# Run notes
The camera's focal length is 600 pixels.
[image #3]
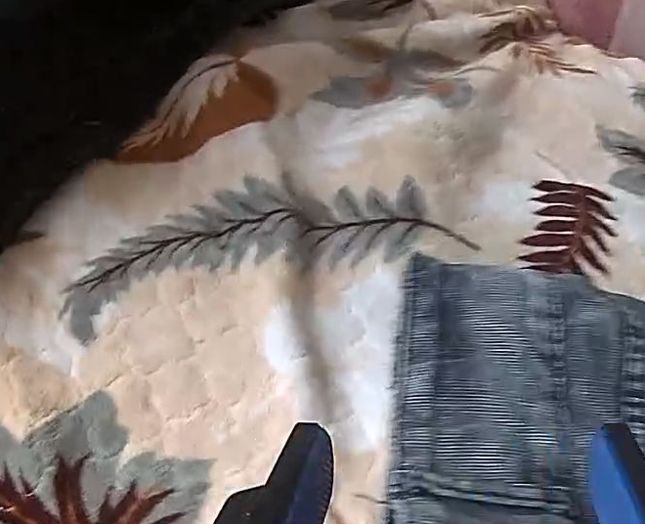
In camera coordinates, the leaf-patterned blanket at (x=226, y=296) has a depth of 30cm.
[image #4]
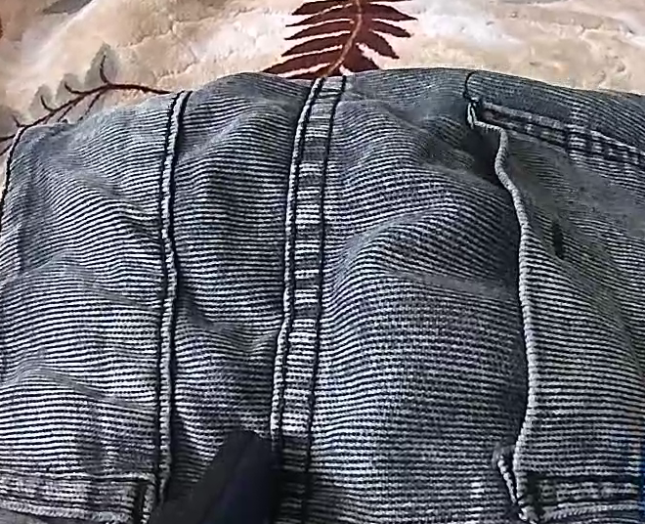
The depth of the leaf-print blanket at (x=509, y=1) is 29cm.
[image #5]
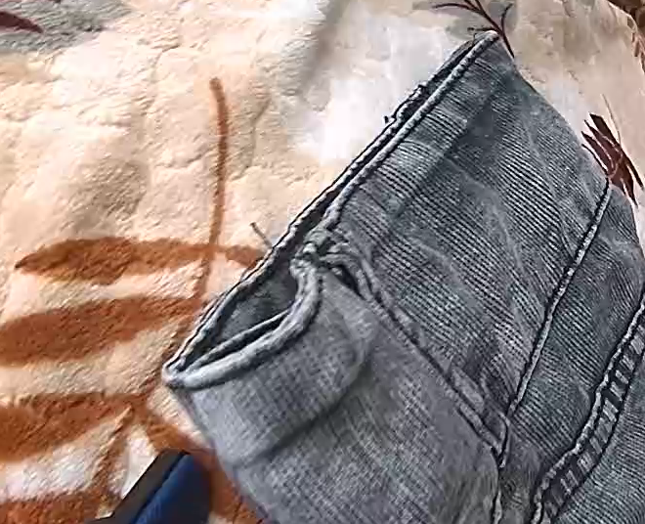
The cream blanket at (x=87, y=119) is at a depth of 13cm.
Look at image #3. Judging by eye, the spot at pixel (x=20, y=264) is 30cm from the camera.
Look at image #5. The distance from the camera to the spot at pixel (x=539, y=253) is 17cm.
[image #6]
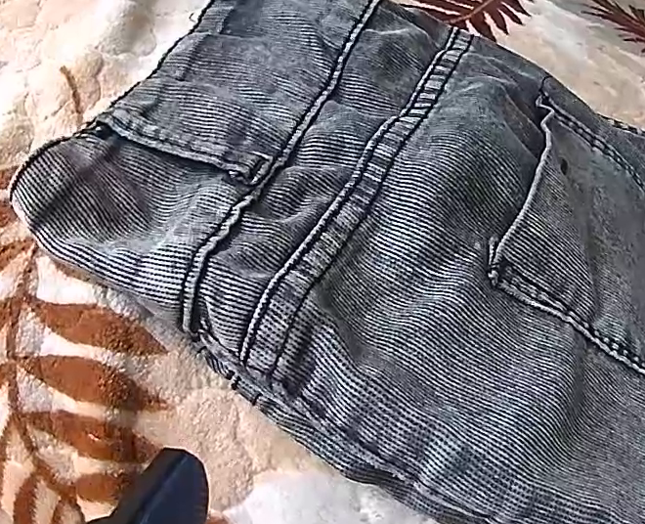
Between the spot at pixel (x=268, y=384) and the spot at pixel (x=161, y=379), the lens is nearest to the spot at pixel (x=268, y=384).
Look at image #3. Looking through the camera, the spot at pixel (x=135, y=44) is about 38cm away.
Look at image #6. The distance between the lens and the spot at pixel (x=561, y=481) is 13cm.
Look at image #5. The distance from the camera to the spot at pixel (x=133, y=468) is 11cm.
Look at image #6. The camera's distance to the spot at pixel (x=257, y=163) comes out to 18cm.
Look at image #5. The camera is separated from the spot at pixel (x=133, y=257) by 13cm.
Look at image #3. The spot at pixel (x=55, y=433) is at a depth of 24cm.
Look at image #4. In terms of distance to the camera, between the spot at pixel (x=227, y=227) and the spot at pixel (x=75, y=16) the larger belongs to the spot at pixel (x=75, y=16).
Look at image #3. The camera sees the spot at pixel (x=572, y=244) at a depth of 36cm.
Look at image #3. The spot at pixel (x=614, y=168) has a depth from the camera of 42cm.
